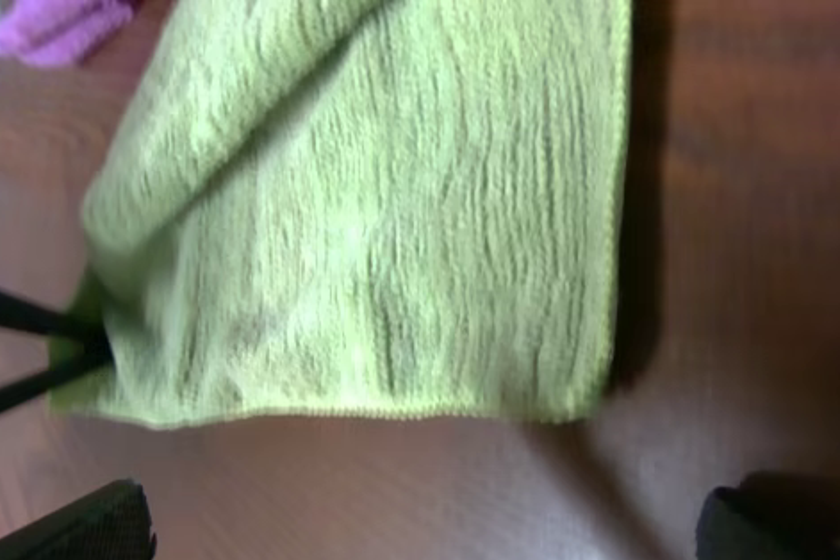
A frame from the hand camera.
### What lateral offset do the fingertips have to make up to be aligned with the small pink cloth at x=47, y=32? I need it in m.
0.231 m left

### How far is the small pink cloth at x=47, y=32 from the tool's pointing line, up or down, in the wrist camera image? I need it in m.
0.085 m up

### If the end effector travels 0.44 m straight along where it's pointed, does it stop short of the small pink cloth at x=47, y=32? Return a boolean.
False

